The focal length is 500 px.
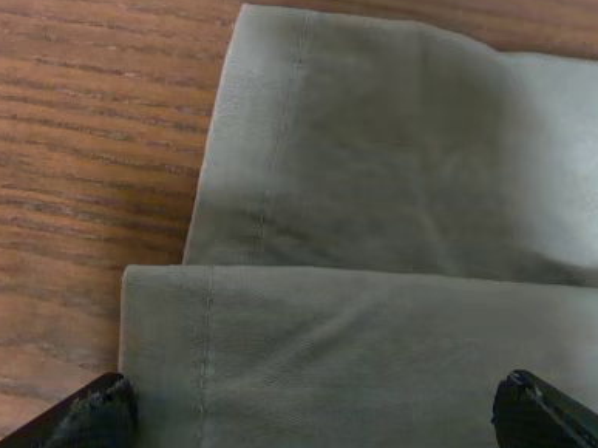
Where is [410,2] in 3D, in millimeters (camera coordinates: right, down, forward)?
(31, -62, 138)

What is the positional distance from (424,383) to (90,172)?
0.322 ft

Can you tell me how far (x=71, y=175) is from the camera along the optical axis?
0.126m

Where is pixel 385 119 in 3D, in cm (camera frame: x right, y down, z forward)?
(2.3, -2.8, 13.2)

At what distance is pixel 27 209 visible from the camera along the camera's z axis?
125 mm

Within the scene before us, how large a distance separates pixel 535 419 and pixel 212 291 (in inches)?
2.90

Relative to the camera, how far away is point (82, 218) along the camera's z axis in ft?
0.410

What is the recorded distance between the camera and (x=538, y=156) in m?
0.134

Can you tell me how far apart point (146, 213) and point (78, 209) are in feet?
0.054

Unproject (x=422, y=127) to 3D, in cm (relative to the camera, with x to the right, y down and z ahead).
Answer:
(3.3, -2.6, 13.2)

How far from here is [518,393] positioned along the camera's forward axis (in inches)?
3.39

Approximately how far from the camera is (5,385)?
0.119m

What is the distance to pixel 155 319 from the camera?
0.120 m

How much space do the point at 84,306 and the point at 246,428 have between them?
0.159ft

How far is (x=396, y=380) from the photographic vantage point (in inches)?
4.84

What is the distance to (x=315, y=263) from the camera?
12.7 centimetres

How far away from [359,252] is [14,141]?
0.091 meters
